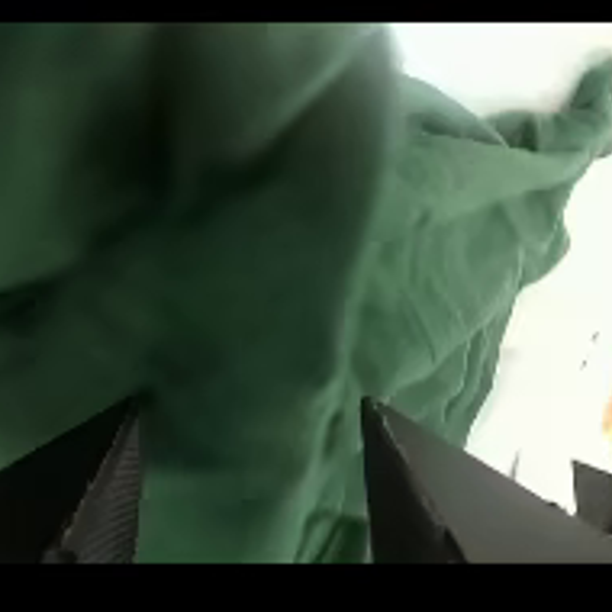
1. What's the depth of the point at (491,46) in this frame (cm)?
around 39.9 cm
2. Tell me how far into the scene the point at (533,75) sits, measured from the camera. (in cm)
around 46.5 cm
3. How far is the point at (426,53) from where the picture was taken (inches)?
around 13.4 in
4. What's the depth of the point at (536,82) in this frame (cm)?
around 47.3 cm
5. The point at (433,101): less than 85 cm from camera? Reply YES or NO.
YES
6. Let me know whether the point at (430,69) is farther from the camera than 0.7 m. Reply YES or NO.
NO
